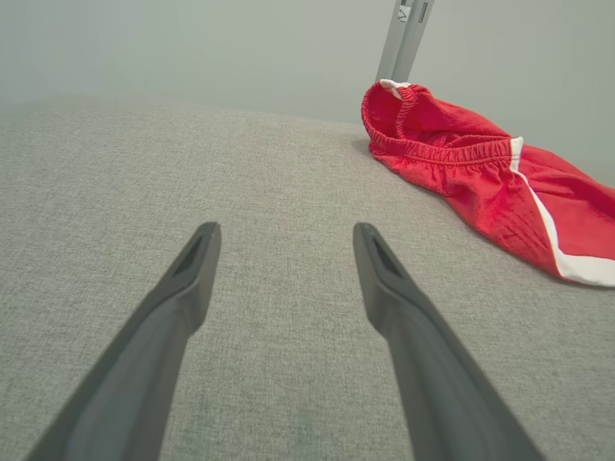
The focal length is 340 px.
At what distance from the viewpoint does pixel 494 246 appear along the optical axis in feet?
0.868

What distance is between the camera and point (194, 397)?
0.151 meters

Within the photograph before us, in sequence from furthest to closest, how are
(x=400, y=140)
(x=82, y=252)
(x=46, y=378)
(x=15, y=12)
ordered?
(x=15, y=12) > (x=400, y=140) > (x=82, y=252) > (x=46, y=378)

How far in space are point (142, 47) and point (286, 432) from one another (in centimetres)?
66.8

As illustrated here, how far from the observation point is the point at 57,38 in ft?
1.798

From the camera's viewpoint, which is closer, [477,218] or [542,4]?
[477,218]

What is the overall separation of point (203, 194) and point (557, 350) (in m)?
0.250

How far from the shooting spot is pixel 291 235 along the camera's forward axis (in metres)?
0.235

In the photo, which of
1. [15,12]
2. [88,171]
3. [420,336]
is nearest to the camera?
[420,336]

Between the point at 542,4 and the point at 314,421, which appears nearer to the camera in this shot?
the point at 314,421

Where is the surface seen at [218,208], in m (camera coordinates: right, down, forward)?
(-0.064, -0.016, 0.241)

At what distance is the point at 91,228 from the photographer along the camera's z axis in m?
0.206

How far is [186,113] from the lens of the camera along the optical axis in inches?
14.20

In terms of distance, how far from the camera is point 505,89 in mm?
665

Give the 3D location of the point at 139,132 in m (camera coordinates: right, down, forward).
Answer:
(-0.164, -0.097, 0.310)

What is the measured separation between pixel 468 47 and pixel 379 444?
2.230 feet

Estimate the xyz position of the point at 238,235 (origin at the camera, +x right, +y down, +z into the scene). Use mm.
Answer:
(-47, 3, 225)

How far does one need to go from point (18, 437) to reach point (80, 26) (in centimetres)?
67.7

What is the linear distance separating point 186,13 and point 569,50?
0.696m

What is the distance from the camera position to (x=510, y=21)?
0.584 m

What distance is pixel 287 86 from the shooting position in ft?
2.095

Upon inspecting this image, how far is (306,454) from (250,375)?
0.134ft

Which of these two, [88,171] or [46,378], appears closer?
[46,378]
